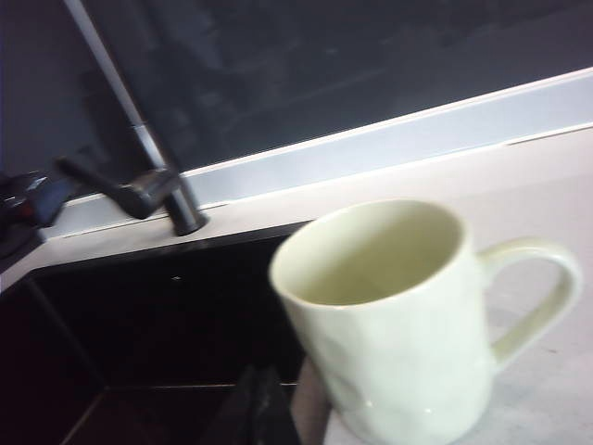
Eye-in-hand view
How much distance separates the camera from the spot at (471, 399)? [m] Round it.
0.18 m.

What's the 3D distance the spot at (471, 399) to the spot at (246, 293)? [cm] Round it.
30 cm.

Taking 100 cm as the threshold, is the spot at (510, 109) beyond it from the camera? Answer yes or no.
No.

